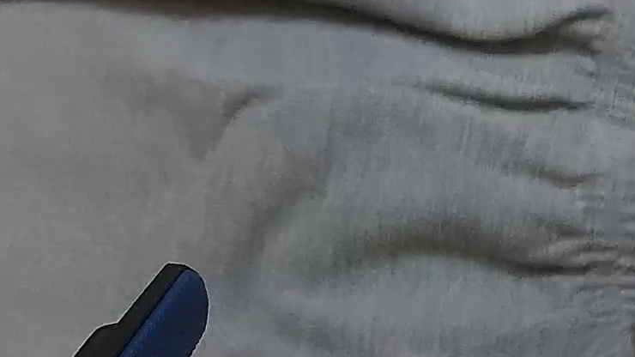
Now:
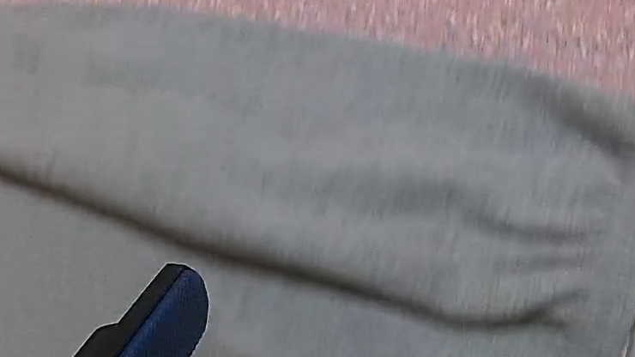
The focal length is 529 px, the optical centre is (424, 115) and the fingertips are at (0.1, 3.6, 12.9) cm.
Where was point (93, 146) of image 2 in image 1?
out of view
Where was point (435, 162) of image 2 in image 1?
out of view
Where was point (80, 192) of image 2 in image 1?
out of view
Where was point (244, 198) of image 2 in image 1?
out of view
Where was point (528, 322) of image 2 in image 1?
[550, 41]
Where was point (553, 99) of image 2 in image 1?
out of view
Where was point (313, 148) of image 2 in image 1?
out of view
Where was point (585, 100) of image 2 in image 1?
out of view
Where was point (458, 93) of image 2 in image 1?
out of view
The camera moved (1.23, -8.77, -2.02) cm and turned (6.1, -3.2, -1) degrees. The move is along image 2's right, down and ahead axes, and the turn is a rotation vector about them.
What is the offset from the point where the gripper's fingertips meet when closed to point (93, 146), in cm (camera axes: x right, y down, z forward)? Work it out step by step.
Same point in image 1: out of view, so can't triangulate
Depth ≈ 26.0 cm
Right of the camera ≈ -19.0 cm
Down from the camera ≈ 1.8 cm
From the fingertips = (right, down, depth) - fingertips = (-19.0, 1.8, 26.0) - (0.1, 3.6, 12.9) = (-19.1, -1.8, 13.1) cm
Would the fingertips close on that exact spot? no
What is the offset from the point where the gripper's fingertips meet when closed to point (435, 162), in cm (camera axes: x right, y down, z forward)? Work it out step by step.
Same point in image 1: out of view, so can't triangulate
Depth ≈ 25.5 cm
Right of the camera = (x - centre x) · depth / focal length = (435 - 424) · 25.5 / 529 = 0.5 cm
Down from the camera = (y - centre y) · depth / focal length = (162 - 115) · 25.5 / 529 = 2.3 cm
From the fingertips = (right, down, depth) - fingertips = (0.5, 2.3, 25.5) - (0.1, 3.6, 12.9) = (0.4, -1.3, 12.6) cm
Would the fingertips close on that exact spot? no
